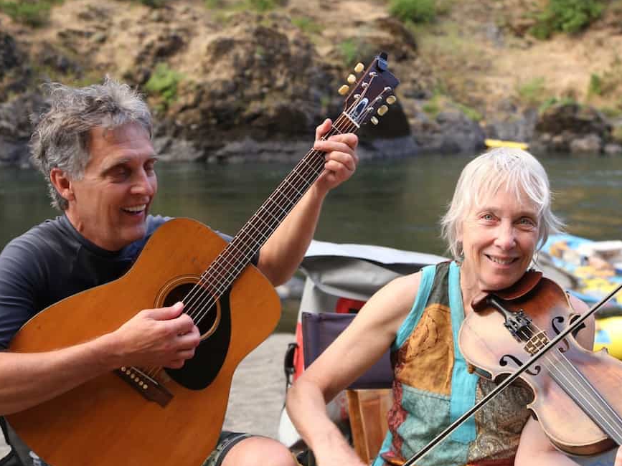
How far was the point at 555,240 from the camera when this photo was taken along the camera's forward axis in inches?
350

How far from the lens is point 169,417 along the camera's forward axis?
6.13 feet

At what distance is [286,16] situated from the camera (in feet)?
104

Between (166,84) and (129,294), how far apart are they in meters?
25.8

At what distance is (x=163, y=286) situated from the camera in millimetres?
1949

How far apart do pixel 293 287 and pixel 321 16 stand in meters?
32.4

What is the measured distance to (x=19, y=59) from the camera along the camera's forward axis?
88.7ft

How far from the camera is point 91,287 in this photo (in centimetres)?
198

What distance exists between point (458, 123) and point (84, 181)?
29631 millimetres

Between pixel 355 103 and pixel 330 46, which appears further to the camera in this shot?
pixel 330 46

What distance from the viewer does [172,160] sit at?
25436 millimetres

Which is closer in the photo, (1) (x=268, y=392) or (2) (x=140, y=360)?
(2) (x=140, y=360)

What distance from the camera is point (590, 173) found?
22.7 meters

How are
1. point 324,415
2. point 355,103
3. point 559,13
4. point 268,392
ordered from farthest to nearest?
point 559,13, point 268,392, point 355,103, point 324,415

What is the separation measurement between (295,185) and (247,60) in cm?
2598

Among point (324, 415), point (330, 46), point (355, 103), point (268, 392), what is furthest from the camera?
point (330, 46)

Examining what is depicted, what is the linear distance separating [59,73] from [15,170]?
21.2 ft

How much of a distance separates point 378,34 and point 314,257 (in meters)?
32.8

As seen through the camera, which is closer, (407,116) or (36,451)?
(36,451)

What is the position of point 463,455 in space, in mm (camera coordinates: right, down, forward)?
(397, 579, 1739)

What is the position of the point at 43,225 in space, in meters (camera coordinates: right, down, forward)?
(-0.77, -0.02, 1.99)

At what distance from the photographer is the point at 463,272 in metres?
1.88

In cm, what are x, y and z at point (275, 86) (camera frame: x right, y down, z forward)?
(-140, -576, 2676)
